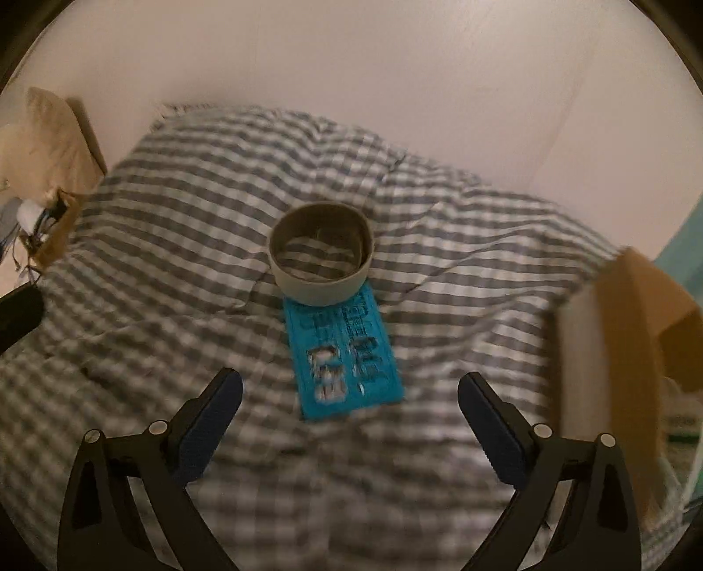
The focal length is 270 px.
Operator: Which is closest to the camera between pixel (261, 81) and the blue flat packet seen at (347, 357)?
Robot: blue flat packet seen at (347, 357)
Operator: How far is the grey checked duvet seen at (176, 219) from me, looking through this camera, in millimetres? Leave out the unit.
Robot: 189
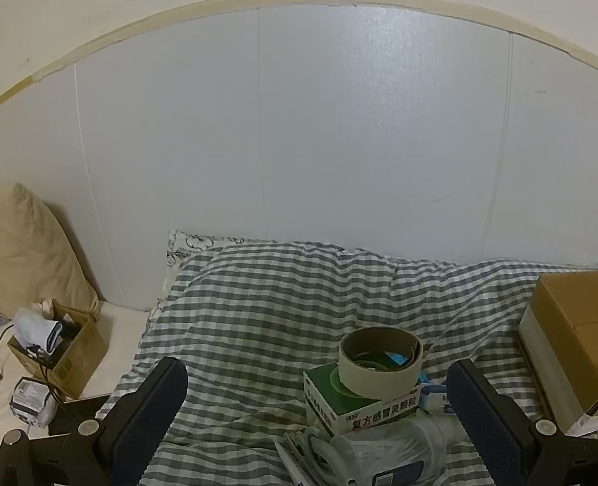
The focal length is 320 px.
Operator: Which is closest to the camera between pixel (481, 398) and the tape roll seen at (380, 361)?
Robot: pixel (481, 398)
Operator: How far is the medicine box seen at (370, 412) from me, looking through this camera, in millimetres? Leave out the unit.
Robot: 228
